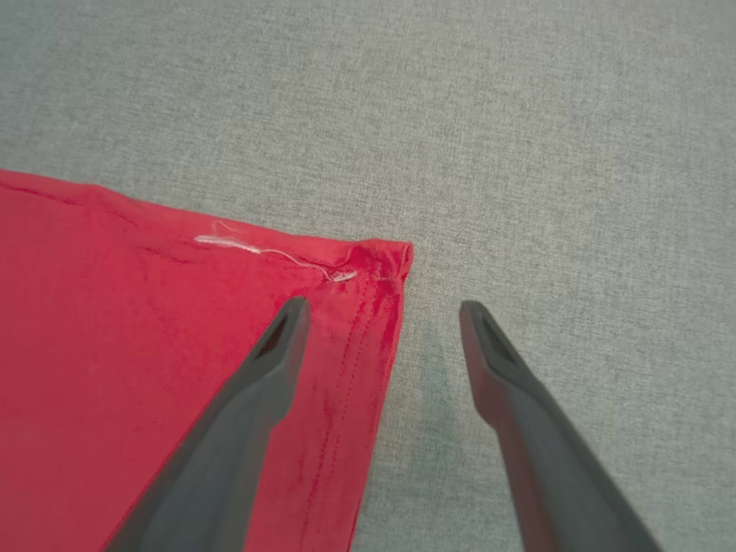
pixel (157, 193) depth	0.160 m
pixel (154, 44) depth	0.176 m
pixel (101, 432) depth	0.144 m
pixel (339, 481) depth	0.142 m
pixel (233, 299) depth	0.150 m
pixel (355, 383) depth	0.147 m
